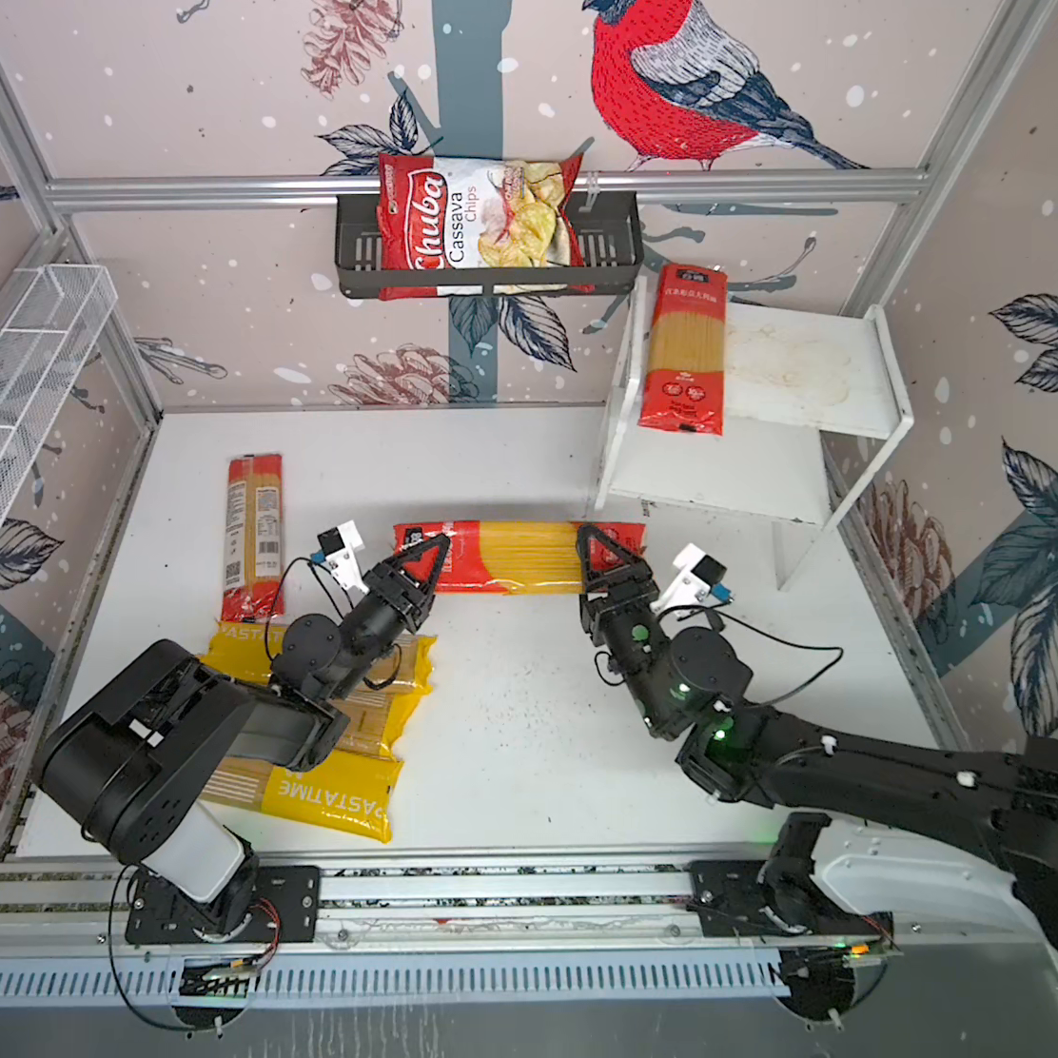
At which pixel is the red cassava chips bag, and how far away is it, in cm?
(435, 211), 88.6 cm
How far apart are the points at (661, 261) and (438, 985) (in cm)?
97.6
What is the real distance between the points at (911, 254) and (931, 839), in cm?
83.9
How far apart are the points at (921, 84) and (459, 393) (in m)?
0.776
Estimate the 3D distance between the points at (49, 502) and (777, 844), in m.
0.999
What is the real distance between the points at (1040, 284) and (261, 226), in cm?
97.5
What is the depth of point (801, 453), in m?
0.951
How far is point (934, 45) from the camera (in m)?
0.846
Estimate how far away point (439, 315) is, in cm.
115.1
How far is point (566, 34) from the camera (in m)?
0.846
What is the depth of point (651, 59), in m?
0.860
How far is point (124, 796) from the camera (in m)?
0.443
